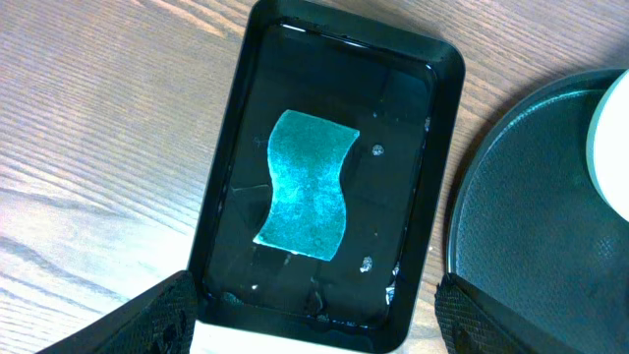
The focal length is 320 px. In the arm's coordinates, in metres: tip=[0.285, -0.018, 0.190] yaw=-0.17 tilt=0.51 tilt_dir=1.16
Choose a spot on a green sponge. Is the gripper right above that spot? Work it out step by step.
Green sponge: pixel (311, 142)
Going straight down, the gripper lands at: (286, 222)
Offset right in the picture ≈ 0.022 m
Offset up in the picture ≈ 0.074 m
Picture right, in the arm's axes = (cos(yaw), sin(yaw)) = (cos(-0.17), sin(-0.17)) = (0.986, -0.169)
Picture up, in the arm's axes = (-sin(yaw), cos(yaw)) = (0.169, 0.986)
Move = offset right × picture right + offset up × picture up = 0.022 × (0.986, -0.169) + 0.074 × (0.169, 0.986) = (0.034, 0.069) m
New position = tip + move = (0.285, -0.018) + (0.034, 0.069) = (0.319, 0.051) m
Length of the move = √(0.034² + 0.069²) = 0.077 m
Lined up (within 0.02 m)? 0.077 ≥ 0.02, so no
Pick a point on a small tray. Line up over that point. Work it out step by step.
Small tray: pixel (335, 67)
Going straight down, the gripper lands at: (286, 222)
Offset right in the picture ≈ 0.043 m
Offset up in the picture ≈ 0.143 m
Picture right, in the arm's axes = (cos(yaw), sin(yaw)) = (cos(-0.17), sin(-0.17)) = (0.986, -0.169)
Picture up, in the arm's axes = (-sin(yaw), cos(yaw)) = (0.169, 0.986)
Move = offset right × picture right + offset up × picture up = 0.043 × (0.986, -0.169) + 0.143 × (0.169, 0.986) = (0.067, 0.134) m
New position = tip + move = (0.285, -0.018) + (0.067, 0.134) = (0.352, 0.116) m
Length of the move = √(0.067² + 0.134²) = 0.150 m
Lined up already (within 0.02 m)? 0.150 ≥ 0.02, so no
